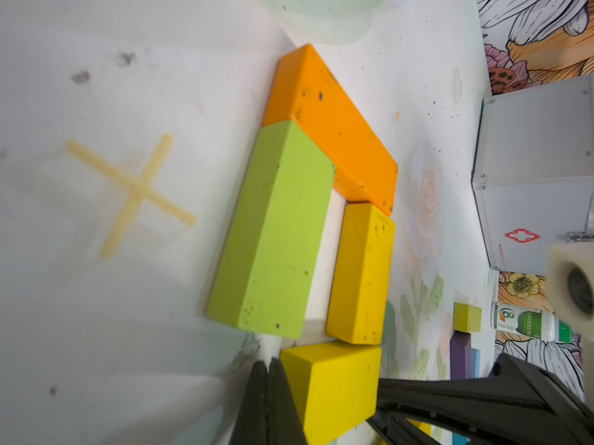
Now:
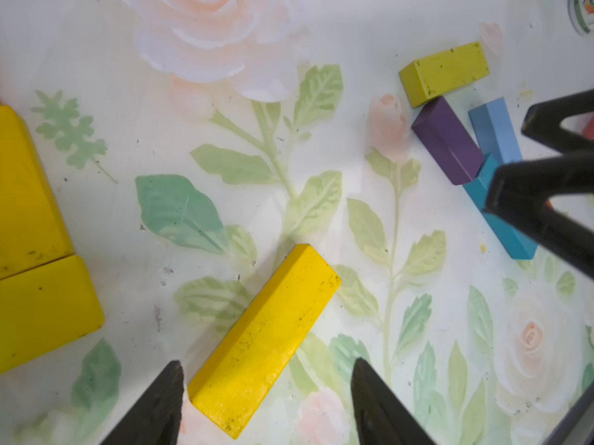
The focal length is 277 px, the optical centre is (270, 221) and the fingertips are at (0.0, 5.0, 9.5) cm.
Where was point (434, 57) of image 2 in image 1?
[473, 308]
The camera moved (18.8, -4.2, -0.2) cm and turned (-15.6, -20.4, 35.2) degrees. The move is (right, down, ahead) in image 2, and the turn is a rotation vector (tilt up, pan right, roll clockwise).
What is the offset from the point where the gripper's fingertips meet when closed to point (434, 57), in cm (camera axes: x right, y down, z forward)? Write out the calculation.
In image 1: (473, 308)
Lens distortion: small
With the camera's turn undone = (473, 308) rotated by (15.6, 20.4, -35.2) degrees = (689, 18)
Shift in x = 689 − 434 = 255 px
Pixels from centre = 689 − 270 = 419 px
Depth = (focal length × move right − pixels from centre × move ahead) ÷ shift = (277 × 18.8 − 419 × (-0.2)) ÷ 255 = (5207.6 − (-83.8)) ÷ 255 = 5291.4 ÷ 255 = 20.8 cm
Right of the camera ≈ 12.4 cm
Down from the camera ≈ -11.6 cm
Offset = (right, down, depth) − fingertips = (12.4, -11.6, 20.8) − (0.0, 5.0, 9.5) = (12.4, -16.6, 11.3) cm
Would the fingertips close on that exact spot? no
